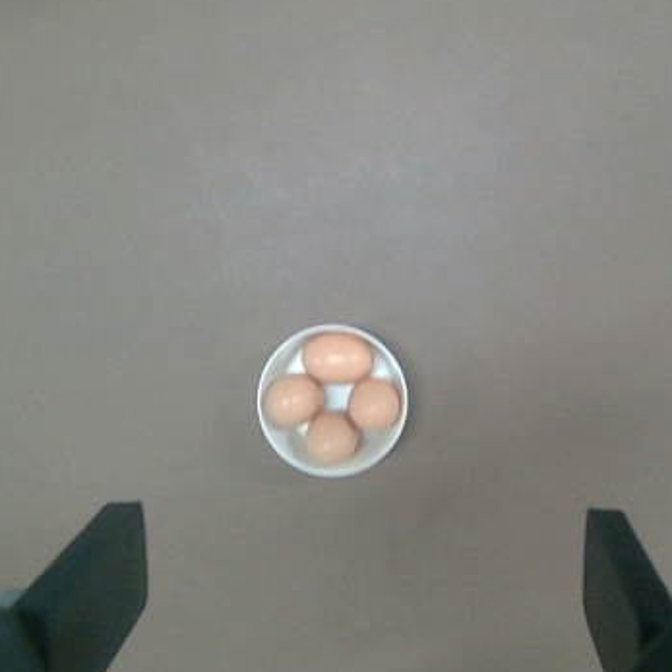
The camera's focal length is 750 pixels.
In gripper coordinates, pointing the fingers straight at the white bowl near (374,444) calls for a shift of 2.2 centimeters left and 14.4 centimeters down.
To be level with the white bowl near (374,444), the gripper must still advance 42.4 centimeters.
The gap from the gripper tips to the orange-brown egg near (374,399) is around 43.3 centimeters.
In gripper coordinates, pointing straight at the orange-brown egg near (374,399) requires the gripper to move down.
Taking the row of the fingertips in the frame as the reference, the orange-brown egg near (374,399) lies above it.
